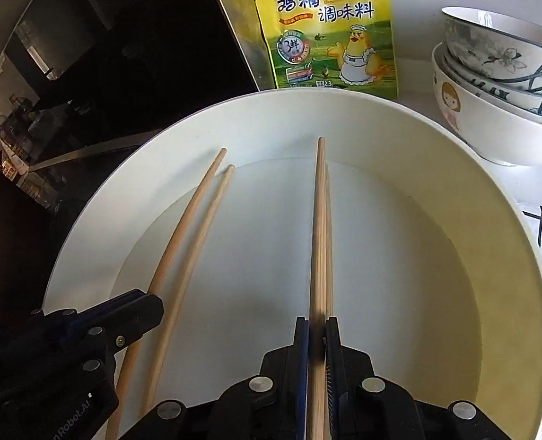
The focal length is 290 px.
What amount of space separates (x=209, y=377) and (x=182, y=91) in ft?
0.90

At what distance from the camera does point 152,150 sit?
20.4 centimetres

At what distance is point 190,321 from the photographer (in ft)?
0.56

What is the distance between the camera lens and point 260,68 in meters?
0.26

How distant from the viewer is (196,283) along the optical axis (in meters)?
0.18

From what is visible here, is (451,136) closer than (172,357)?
Yes

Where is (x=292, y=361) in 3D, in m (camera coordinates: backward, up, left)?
(-0.085, -0.045, -0.006)

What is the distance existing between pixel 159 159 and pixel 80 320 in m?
0.14

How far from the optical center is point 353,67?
0.799 ft

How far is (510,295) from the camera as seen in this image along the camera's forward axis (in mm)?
89

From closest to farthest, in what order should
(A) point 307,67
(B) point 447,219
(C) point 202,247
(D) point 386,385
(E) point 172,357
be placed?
1. (D) point 386,385
2. (B) point 447,219
3. (E) point 172,357
4. (C) point 202,247
5. (A) point 307,67

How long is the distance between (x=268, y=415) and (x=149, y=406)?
0.13 metres

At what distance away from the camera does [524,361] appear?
69mm

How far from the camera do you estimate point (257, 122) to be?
0.20 metres

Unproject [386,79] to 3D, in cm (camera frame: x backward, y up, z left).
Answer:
(-24.5, 14.2, -10.6)

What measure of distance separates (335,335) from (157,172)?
0.18 meters

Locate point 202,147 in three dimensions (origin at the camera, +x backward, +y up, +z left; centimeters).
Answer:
(-21.4, 5.6, 5.3)

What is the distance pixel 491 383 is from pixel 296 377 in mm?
97

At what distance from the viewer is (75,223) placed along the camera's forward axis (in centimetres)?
18.5

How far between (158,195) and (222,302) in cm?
10.9

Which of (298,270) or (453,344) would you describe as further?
(298,270)

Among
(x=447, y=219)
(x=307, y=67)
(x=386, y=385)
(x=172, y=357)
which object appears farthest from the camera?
(x=307, y=67)

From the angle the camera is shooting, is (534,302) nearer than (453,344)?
Yes
